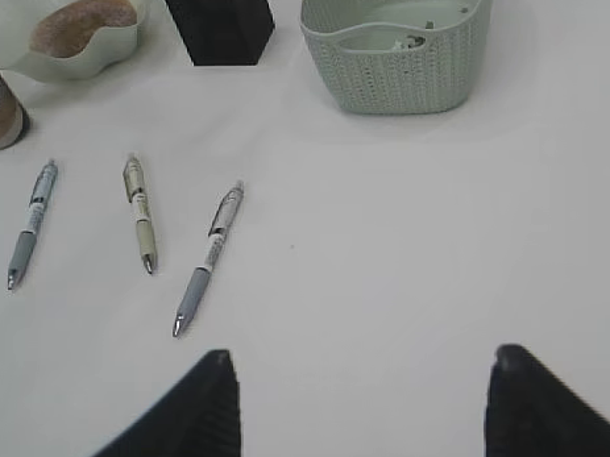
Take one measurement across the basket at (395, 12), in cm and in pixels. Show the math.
Real size ≈ 15.2 cm
Edge pixels: (302, 26), (486, 26)
Size in the image = 486 - 302 = 184 px
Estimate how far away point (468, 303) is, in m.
0.43
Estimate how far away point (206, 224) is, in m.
0.53
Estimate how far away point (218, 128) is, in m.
0.61
